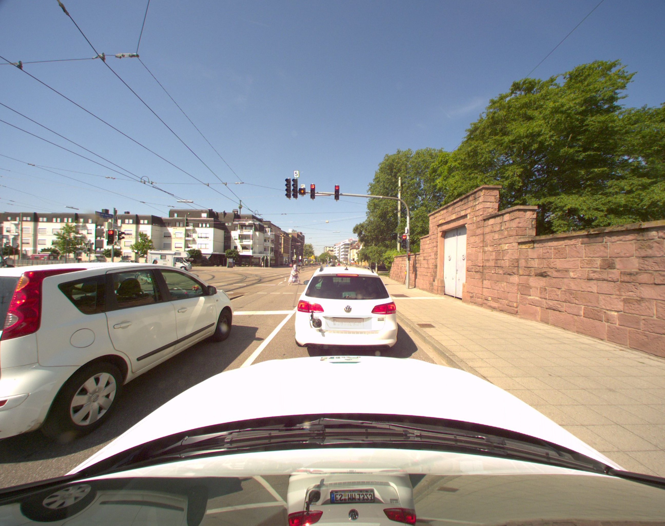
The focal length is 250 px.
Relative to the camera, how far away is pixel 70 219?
61.5 metres

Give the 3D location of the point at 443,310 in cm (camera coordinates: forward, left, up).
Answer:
(739, -318, -143)

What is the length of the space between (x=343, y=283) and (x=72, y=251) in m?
76.4

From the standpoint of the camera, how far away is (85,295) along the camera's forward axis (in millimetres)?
2270

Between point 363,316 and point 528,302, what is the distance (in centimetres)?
495

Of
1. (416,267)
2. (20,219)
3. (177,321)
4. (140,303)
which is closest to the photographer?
(140,303)

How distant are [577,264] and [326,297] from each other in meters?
4.99

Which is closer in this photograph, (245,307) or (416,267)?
(245,307)

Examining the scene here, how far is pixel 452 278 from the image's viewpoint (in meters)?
10.6

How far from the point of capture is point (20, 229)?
61456 millimetres

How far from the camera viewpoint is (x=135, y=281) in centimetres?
327

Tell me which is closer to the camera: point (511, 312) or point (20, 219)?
point (511, 312)

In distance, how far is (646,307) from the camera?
149 inches

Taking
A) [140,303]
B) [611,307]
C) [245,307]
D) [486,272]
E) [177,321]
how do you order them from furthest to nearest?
[245,307] > [486,272] > [611,307] > [177,321] > [140,303]

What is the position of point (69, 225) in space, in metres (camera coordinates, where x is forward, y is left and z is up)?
(54.61, 58.74, 7.75)

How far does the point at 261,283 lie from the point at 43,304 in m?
15.8

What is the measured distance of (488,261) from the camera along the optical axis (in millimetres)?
7734

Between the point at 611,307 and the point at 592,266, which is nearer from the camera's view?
the point at 611,307

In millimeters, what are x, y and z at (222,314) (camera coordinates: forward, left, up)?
(4755, 2201, -1002)

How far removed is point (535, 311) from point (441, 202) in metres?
11.0

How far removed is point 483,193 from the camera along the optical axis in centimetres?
799

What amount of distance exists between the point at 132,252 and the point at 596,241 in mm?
68460

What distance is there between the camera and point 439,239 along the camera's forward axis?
11.6 m
